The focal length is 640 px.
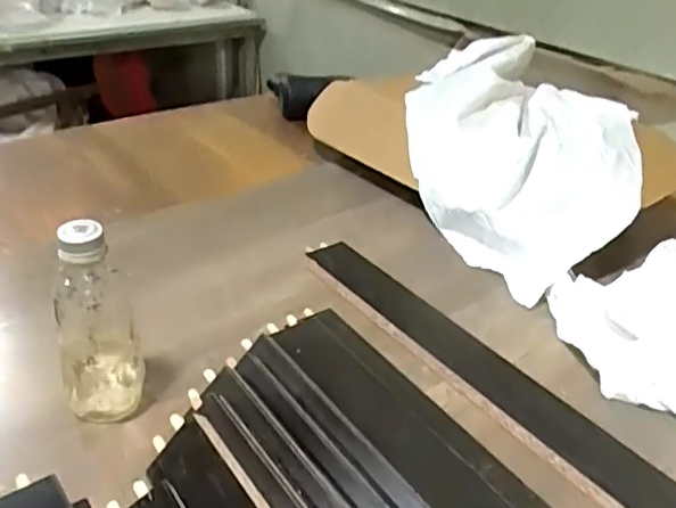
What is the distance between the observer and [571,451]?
495 millimetres

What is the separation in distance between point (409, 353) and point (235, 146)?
0.596 meters

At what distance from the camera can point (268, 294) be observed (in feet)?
2.174

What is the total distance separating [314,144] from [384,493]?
0.614m

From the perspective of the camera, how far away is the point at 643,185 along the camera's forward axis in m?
0.718

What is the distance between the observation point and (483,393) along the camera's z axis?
1.803ft

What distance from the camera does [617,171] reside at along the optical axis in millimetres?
719

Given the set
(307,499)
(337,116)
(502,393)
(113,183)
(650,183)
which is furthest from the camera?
(113,183)

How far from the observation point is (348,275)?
693 mm

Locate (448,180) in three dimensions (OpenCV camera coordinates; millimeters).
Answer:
(129, -86, 745)

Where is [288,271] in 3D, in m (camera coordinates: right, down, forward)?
(-0.054, 0.019, 0.693)

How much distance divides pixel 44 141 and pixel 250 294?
0.519 metres

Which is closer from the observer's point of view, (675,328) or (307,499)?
(307,499)

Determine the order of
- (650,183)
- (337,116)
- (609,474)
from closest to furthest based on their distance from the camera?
(609,474), (650,183), (337,116)

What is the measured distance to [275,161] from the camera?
3.669 feet

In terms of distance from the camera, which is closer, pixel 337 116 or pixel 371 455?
pixel 371 455

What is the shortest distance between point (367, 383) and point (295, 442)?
9.4 centimetres

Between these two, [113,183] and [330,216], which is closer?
[330,216]

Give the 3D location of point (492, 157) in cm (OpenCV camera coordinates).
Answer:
(17.3, -10.8, 71.7)

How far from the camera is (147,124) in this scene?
1.007 metres

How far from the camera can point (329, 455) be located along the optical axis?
1.455 feet

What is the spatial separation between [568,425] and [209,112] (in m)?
0.791

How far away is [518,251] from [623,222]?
113 mm
